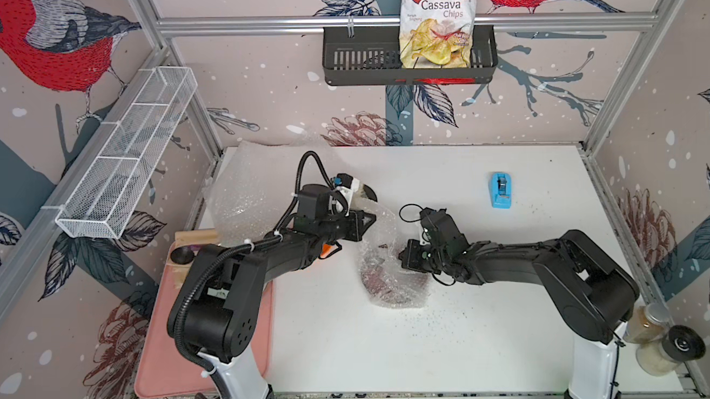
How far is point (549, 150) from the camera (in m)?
1.22
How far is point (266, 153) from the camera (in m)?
1.19
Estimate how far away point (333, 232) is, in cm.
82.1
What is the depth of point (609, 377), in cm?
59.2
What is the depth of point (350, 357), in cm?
84.4
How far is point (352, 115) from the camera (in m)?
1.19
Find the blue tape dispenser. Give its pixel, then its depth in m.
(502, 187), 1.081 m
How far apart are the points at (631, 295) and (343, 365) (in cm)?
57.1
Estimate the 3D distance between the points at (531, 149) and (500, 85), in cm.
25.8
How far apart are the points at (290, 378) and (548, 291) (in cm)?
57.9
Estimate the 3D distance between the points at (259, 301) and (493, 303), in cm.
57.9
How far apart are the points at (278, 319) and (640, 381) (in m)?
0.78
